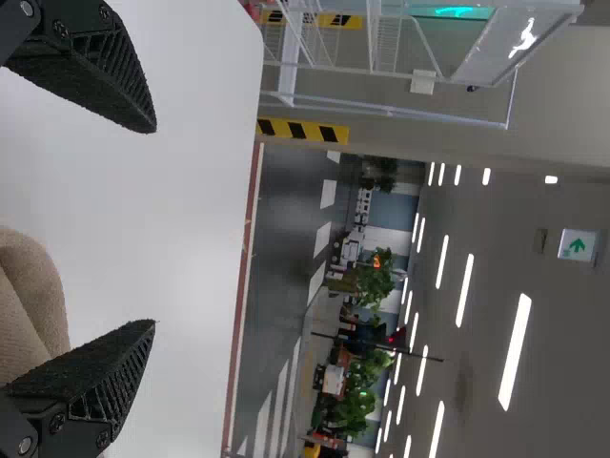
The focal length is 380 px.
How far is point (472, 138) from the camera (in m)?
1.99
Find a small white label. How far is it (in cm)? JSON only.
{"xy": [579, 243], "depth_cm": 277.4}
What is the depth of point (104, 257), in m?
0.33
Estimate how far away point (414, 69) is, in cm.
202.3
